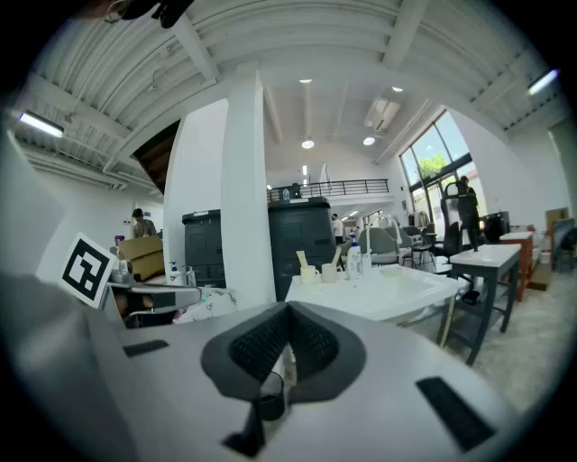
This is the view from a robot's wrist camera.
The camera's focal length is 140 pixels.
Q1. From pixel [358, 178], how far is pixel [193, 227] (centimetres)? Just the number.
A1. 651.5

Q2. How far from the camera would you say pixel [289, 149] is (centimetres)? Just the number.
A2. 553.0

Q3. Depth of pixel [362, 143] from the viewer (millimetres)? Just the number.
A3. 5110

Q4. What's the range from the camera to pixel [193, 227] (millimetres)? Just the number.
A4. 966

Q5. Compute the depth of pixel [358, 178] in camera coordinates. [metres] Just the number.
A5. 5.597

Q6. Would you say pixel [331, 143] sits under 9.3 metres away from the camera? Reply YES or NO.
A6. YES.

